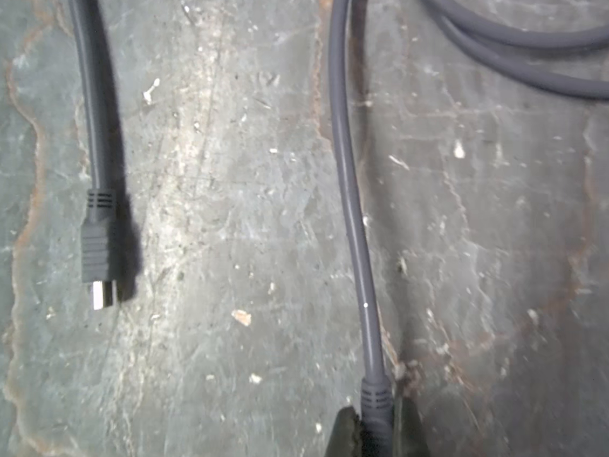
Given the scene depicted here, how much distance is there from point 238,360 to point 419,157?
8.7 centimetres

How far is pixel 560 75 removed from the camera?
0.112m

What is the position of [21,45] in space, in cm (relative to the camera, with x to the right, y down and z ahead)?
(-8.9, -5.5, 13.5)

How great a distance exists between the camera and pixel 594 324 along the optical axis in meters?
0.108

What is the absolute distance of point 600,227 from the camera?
10.9cm

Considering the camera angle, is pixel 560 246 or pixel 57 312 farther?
pixel 57 312

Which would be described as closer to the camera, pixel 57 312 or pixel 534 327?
pixel 534 327

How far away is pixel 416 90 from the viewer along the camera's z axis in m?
0.118

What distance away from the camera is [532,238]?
0.367ft

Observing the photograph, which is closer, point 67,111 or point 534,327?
point 534,327

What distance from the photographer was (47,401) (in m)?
0.131

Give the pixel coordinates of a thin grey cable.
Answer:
[344,152]

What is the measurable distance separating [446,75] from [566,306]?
0.276 feet

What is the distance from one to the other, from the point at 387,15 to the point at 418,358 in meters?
0.108

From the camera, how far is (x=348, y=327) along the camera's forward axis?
0.119 metres

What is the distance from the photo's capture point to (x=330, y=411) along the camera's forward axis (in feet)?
0.390

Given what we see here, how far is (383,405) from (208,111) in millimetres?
100

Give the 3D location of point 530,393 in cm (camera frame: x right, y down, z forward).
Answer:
(7.6, 5.2, 11.0)
